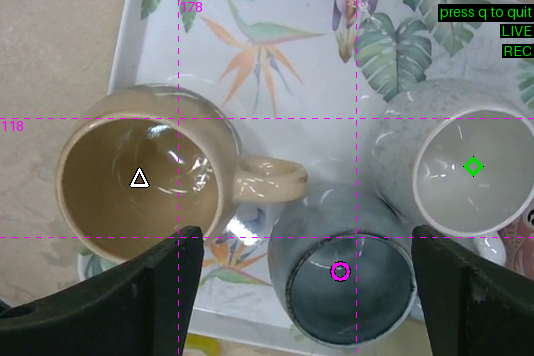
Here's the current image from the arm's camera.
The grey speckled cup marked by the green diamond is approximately 3.9 in in width.
